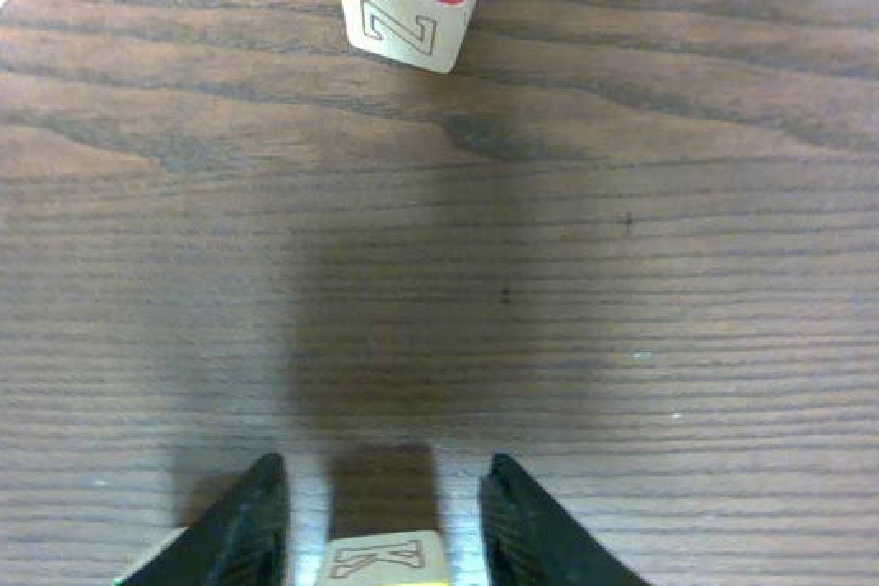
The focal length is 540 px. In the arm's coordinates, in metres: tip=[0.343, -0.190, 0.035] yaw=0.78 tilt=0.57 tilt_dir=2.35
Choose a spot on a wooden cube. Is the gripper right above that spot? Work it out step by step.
Wooden cube: pixel (389, 562)
Going straight down, the gripper lands at: (377, 445)
Offset right in the picture: about 0.003 m
Offset up in the picture: about -0.023 m
Picture right, in the arm's axes = (cos(yaw), sin(yaw)) = (cos(0.78), sin(0.78)) = (0.711, 0.703)
Picture up, in the arm's axes = (-sin(yaw), cos(yaw)) = (-0.703, 0.711)
Move = offset right * picture right + offset up * picture up = 0.003 * (0.711, 0.703) + (-0.023) * (-0.703, 0.711) = (0.018, -0.014) m
New position = tip + move = (0.343, -0.190) + (0.018, -0.014) = (0.361, -0.204) m
Distance to move = sqrt(0.018^2 + (-0.014)^2) = 0.023 m
Lined up (within 0.02 m)? 0.023 >= 0.02, so no
